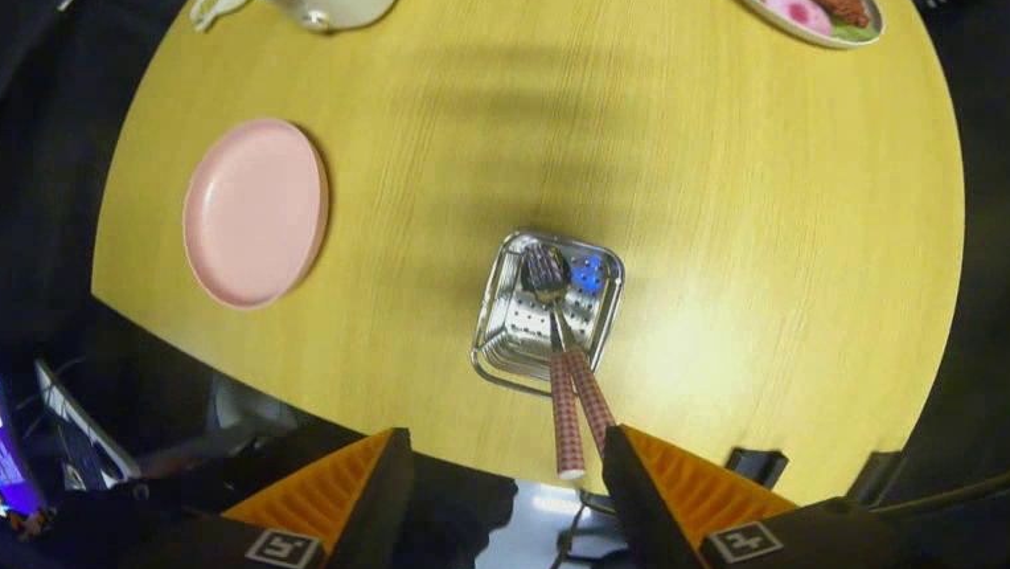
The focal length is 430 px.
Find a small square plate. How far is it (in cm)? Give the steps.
Pixel: (513, 327)
Edges: (484, 298), (608, 331)
Size in pixels = √((608 - 484)² + (331 - 298)²) = 128 px
Physical size ≈ 9.7 cm
Distance = focal length · physical size / size in pixels = 430 · 9.7 / 128 = 32.6 cm
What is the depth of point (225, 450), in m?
1.08
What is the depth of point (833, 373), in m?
0.29
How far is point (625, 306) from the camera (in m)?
0.33
